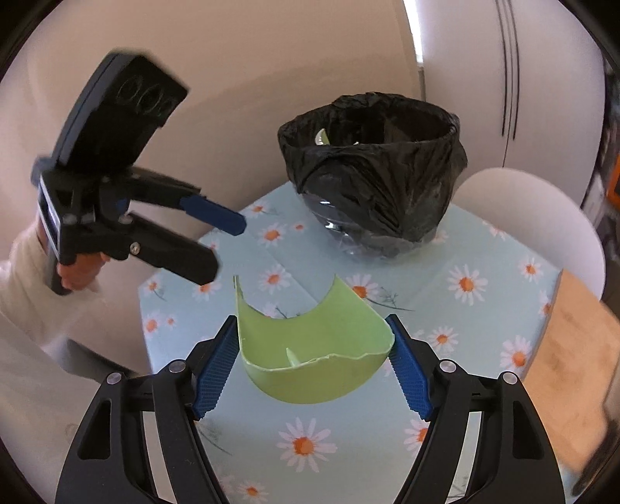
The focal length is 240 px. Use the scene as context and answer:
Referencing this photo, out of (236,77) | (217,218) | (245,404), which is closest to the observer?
(217,218)

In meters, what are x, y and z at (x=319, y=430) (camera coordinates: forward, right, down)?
(0.210, 0.011, 0.188)

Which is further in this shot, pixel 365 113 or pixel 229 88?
pixel 229 88

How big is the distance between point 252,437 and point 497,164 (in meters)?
1.425

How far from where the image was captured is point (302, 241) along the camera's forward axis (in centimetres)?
40.9

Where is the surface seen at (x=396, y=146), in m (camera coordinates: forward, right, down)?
(0.184, 0.077, -0.098)

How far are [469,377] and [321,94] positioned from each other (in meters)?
0.654

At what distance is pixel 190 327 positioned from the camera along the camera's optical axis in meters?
0.340

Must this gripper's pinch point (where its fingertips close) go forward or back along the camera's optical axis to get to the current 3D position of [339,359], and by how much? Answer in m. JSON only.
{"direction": "back", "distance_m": 0.043}

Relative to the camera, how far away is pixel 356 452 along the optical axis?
7.23 inches

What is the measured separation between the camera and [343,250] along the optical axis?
1.215 feet

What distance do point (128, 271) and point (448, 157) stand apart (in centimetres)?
67.7

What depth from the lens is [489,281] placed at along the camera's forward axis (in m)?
0.266

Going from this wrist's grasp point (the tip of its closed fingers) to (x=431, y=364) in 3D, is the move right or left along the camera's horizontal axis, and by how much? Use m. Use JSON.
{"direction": "right", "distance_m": 0.045}

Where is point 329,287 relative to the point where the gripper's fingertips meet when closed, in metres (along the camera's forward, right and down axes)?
(0.204, 0.027, 0.005)

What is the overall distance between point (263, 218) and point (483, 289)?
1.376 ft

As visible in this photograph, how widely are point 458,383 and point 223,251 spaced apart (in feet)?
1.457

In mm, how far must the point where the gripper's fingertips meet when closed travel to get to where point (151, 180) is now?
154

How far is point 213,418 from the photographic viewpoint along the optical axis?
0.774ft

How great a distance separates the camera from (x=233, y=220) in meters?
0.184

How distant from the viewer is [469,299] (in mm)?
262

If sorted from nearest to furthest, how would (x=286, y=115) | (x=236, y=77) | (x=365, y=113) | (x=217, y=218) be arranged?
(x=217, y=218) → (x=365, y=113) → (x=236, y=77) → (x=286, y=115)

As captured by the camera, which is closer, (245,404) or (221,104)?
(245,404)

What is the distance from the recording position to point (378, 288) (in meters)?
0.313

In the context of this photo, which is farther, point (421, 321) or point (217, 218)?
point (421, 321)

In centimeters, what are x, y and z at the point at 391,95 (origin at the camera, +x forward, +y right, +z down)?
(31.1, 13.5, -26.7)

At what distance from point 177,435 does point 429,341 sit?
274 millimetres
